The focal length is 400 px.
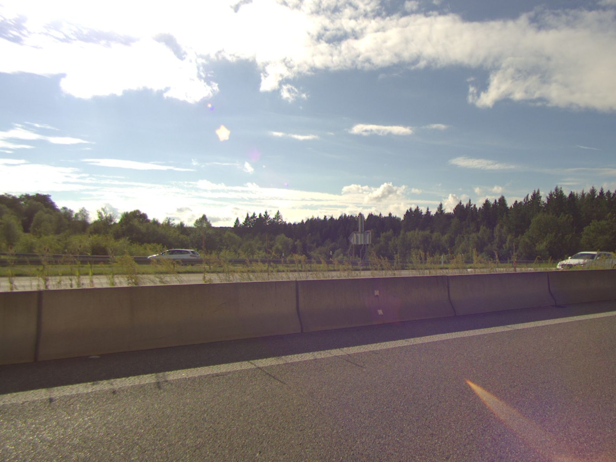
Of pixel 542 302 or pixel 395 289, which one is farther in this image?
pixel 542 302

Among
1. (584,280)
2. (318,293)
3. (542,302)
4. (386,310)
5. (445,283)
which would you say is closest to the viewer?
(318,293)

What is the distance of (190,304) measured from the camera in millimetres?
6009

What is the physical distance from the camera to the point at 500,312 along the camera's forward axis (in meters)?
8.16

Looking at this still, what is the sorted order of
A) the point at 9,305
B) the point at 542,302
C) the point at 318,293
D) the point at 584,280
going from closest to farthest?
1. the point at 9,305
2. the point at 318,293
3. the point at 542,302
4. the point at 584,280

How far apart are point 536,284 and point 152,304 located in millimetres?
8789

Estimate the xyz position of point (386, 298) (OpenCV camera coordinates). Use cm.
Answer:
(152, 126, 762)

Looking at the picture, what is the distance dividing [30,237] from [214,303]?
5667cm

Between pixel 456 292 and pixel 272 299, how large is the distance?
4212mm

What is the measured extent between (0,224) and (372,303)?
93.3 meters

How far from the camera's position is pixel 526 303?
9128mm

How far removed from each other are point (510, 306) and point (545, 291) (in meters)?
1.61

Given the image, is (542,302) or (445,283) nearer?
(445,283)

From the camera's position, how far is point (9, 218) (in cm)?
8263

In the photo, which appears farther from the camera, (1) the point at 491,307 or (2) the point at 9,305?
(1) the point at 491,307

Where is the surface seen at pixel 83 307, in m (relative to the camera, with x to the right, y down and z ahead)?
(-2.89, 0.95, 5.43)

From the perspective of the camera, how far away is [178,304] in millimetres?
5942

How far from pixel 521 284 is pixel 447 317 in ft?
9.61

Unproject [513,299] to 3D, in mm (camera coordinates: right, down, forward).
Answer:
(4832, 1541, 9070)

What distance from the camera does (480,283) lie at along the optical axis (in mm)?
8773

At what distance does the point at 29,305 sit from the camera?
17.0 ft

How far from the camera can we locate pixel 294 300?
673cm

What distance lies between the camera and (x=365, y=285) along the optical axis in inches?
294
